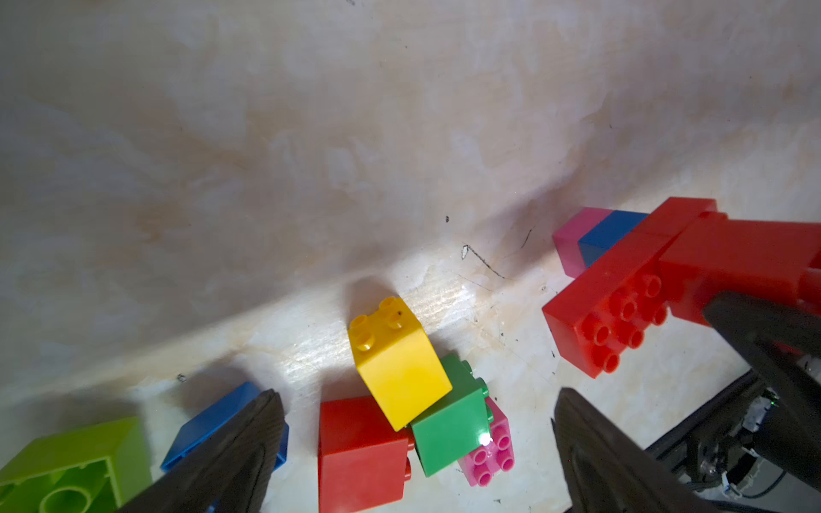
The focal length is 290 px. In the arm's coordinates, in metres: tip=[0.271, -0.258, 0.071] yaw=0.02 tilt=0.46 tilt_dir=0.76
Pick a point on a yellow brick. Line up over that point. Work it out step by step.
Yellow brick: at (400, 369)
Going straight down, the gripper lands at: (391, 362)
Gap right in the picture: about 0.004 m
Gap up in the picture: about -0.004 m
Picture right, in the arm's axes = (cos(yaw), sin(yaw)) = (cos(0.02), sin(0.02)) = (1.000, 0.020)
Picture up, in the arm's axes = (-sin(yaw), cos(yaw)) = (-0.020, 1.000)
Move = gap right * picture right + gap up * picture up = 0.004 * (1.000, 0.020) + (-0.004) * (-0.020, 1.000) = (0.004, -0.004) m
Target = tip + move = (0.271, -0.258) + (0.004, -0.004) = (0.275, -0.262) m
Length of the move = sqrt(0.004^2 + (-0.004)^2) = 0.006 m
Lined up before the move (within 0.02 m)? 0.006 < 0.02, so yes
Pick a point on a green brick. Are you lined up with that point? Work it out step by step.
Green brick: at (451, 428)
Going straight down, the gripper lands at: (391, 362)
Gap right in the picture: about 0.030 m
Gap up in the picture: about -0.040 m
Picture right, in the arm's axes = (cos(yaw), sin(yaw)) = (cos(0.02), sin(0.02)) = (1.000, 0.020)
Picture up, in the arm's axes = (-sin(yaw), cos(yaw)) = (-0.020, 1.000)
Move = gap right * picture right + gap up * picture up = 0.030 * (1.000, 0.020) + (-0.040) * (-0.020, 1.000) = (0.031, -0.039) m
Target = tip + move = (0.271, -0.258) + (0.031, -0.039) = (0.302, -0.297) m
Length of the move = sqrt(0.031^2 + (-0.039)^2) = 0.050 m
Lined up (within 0.02 m)? 0.050 >= 0.02, so no
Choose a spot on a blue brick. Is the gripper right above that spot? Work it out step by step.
Blue brick: at (617, 225)
Going straight down, the gripper lands at: (391, 362)
Gap right in the picture: about 0.131 m
Gap up in the picture: about 0.048 m
Picture right, in the arm's axes = (cos(yaw), sin(yaw)) = (cos(0.02), sin(0.02)) = (1.000, 0.020)
Picture up, in the arm's axes = (-sin(yaw), cos(yaw)) = (-0.020, 1.000)
Move = gap right * picture right + gap up * picture up = 0.131 * (1.000, 0.020) + 0.048 * (-0.020, 1.000) = (0.130, 0.051) m
Target = tip + move = (0.271, -0.258) + (0.130, 0.051) = (0.401, -0.207) m
Length of the move = sqrt(0.130^2 + 0.051^2) = 0.140 m
Lined up (within 0.02 m)? 0.140 >= 0.02, so no
